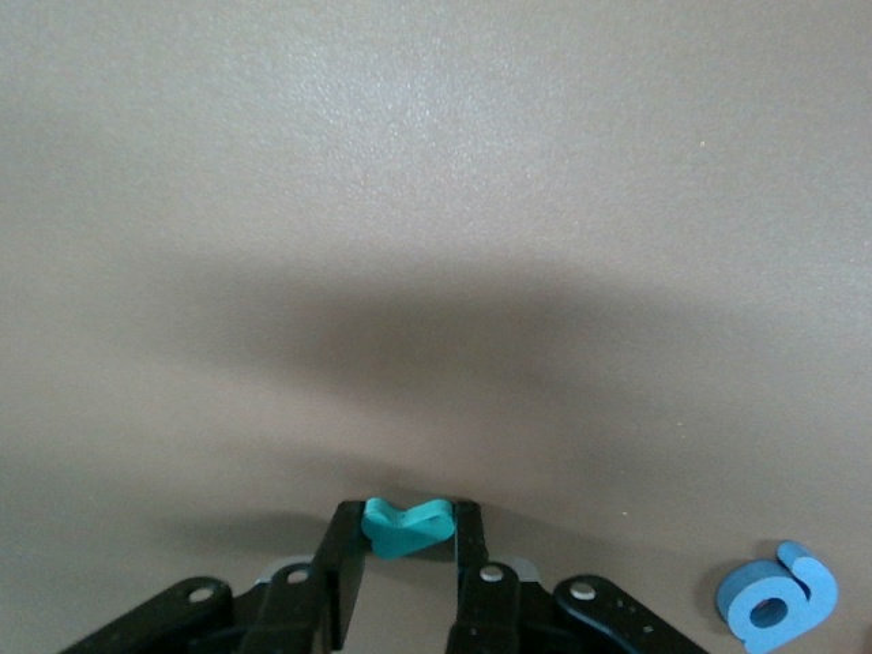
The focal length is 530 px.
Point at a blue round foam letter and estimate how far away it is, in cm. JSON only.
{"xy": [778, 598], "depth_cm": 15.9}
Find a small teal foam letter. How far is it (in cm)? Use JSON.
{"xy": [405, 526], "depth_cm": 15.1}
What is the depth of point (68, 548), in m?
0.160
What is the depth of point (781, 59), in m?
0.131
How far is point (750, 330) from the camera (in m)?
0.146
